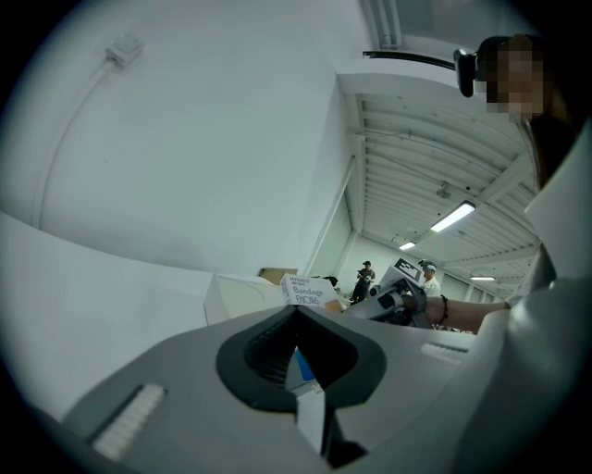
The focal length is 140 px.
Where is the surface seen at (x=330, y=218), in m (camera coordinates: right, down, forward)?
(0.445, -0.238, 1.742)

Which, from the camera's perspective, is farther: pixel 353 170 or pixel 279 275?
pixel 353 170

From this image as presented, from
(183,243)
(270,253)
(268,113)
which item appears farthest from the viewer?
(270,253)

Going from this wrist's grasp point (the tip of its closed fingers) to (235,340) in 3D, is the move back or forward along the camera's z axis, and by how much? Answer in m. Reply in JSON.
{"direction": "back", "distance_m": 0.053}

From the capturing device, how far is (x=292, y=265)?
1391mm

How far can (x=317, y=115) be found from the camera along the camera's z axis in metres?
0.826

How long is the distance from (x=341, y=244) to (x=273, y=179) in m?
3.950

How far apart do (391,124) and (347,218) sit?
2690mm

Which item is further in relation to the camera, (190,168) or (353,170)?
(353,170)

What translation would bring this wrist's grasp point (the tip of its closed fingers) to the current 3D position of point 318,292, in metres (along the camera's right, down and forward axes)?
(0.026, 0.030, 0.091)

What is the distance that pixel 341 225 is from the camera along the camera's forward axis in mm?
3442

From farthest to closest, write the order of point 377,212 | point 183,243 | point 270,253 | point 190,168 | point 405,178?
point 377,212
point 405,178
point 270,253
point 183,243
point 190,168

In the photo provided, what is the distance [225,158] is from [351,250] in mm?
5213

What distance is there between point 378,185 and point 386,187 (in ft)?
0.493

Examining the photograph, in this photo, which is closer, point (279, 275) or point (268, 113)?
point (268, 113)

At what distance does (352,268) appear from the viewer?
482.6 centimetres

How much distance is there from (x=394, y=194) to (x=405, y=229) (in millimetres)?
1690

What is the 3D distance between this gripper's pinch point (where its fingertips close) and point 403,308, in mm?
201

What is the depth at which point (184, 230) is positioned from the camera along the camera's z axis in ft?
1.475

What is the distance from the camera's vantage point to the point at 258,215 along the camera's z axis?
0.760 metres

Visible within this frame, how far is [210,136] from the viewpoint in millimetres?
395

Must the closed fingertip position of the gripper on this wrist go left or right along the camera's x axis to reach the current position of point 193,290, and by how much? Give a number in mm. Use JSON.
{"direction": "left", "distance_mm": 266}

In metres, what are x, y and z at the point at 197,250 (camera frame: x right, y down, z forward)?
(-0.419, 0.059, 0.522)

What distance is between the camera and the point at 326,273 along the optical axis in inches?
155.29

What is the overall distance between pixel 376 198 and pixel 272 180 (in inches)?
117.77

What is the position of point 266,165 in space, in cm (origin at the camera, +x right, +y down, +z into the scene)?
(-15.1, -37.2, 67.2)

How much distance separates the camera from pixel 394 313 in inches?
7.32
